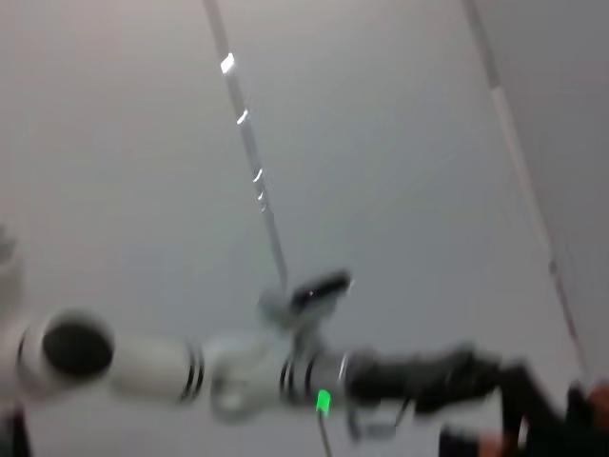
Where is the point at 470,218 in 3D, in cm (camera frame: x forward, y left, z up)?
(88.3, -24.4, 1.7)

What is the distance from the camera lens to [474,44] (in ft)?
3.013

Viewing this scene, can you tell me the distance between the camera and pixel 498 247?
0.882 m

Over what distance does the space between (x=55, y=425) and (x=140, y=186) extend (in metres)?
0.346

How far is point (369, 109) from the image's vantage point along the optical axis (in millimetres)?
886

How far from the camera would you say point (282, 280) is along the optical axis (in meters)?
0.840

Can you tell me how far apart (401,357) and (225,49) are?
52.6 cm

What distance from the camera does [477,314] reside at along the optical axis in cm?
86.7

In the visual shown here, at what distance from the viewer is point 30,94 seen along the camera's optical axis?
2.719 ft

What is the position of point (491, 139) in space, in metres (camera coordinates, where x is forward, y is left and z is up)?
(0.903, -0.281, 0.141)

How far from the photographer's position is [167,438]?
80.3 cm

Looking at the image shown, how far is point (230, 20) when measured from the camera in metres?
0.879

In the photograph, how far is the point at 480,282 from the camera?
873mm

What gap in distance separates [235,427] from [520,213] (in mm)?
529

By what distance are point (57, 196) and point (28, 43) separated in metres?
0.228

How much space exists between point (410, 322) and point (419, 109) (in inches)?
12.85

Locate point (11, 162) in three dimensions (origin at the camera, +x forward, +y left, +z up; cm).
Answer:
(81.7, 42.0, 9.5)

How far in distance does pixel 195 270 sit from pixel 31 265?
22.2cm
